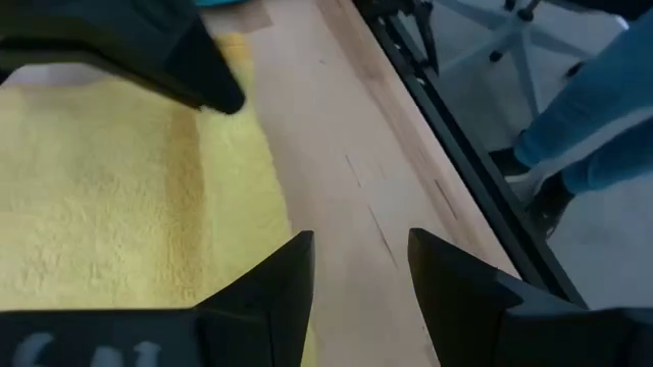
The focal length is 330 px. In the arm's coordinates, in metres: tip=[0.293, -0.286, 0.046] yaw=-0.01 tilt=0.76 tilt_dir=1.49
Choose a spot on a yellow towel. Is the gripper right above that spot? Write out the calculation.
Yellow towel: at (113, 194)
Spot straight below the gripper: (345, 269)
Error right in the picture ≈ -0.113 m
Error up in the picture ≈ 0.034 m
Picture right, in the arm's axes = (cos(yaw), sin(yaw)) = (cos(-0.01), sin(-0.01)) = (1.000, -0.010)
Picture up, in the arm's axes = (-sin(yaw), cos(yaw)) = (0.010, 1.000)
Move = error right × picture right + error up × picture up = -0.113 × (1.000, -0.010) + 0.034 × (0.010, 1.000) = (-0.113, 0.035) m
Goal = tip + move = (0.293, -0.286) + (-0.113, 0.035) = (0.180, -0.251) m
Distance to move = √((-0.113)² + 0.035²) = 0.118 m
Lined up (within 0.02 m)? 0.118 ≥ 0.02, so no
